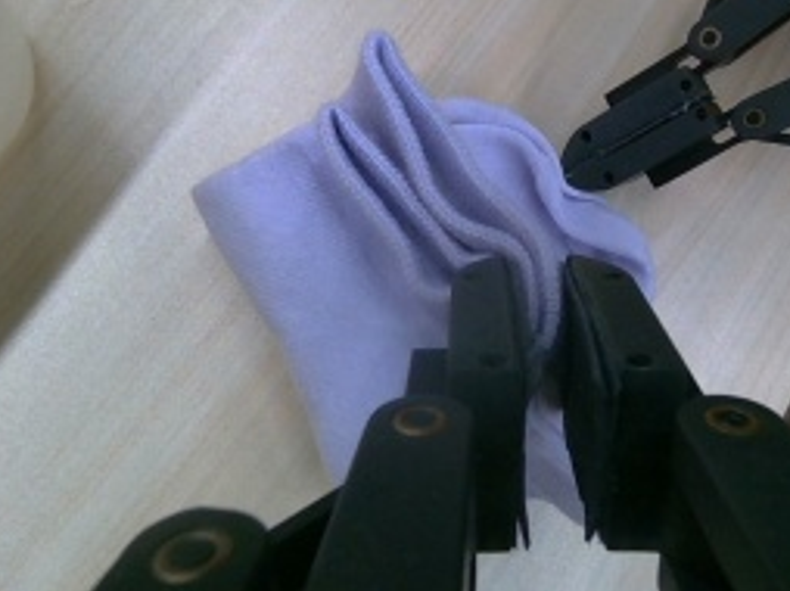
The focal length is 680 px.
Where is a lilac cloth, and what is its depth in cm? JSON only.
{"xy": [412, 185], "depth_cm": 12.5}
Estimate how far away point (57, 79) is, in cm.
15.2
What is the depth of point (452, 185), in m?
0.125
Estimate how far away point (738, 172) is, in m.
0.209
